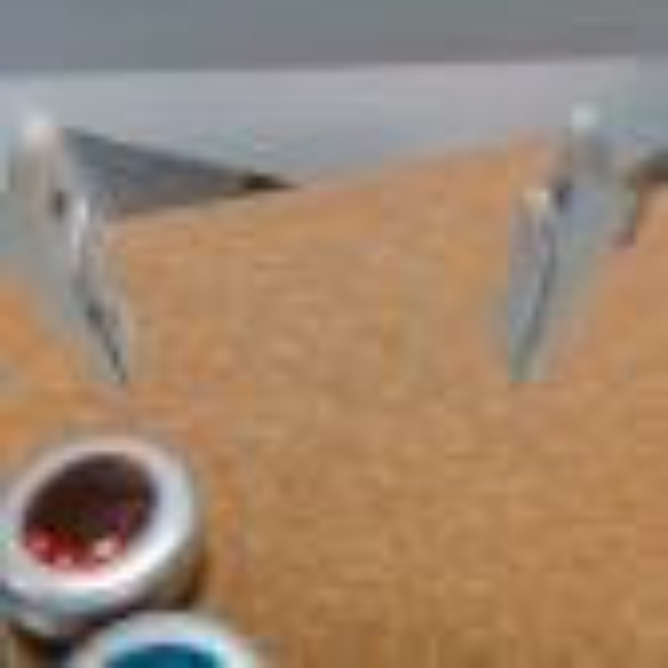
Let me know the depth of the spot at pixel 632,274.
around 423 mm
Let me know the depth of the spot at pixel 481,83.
around 579 mm
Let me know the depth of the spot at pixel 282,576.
around 294 mm
